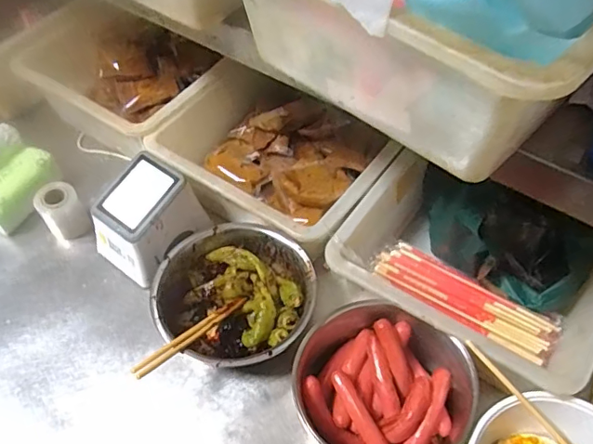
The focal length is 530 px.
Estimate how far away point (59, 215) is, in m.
0.68
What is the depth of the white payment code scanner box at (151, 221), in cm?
66.5
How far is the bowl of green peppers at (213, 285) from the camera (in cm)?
62.3
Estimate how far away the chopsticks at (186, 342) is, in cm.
57.9
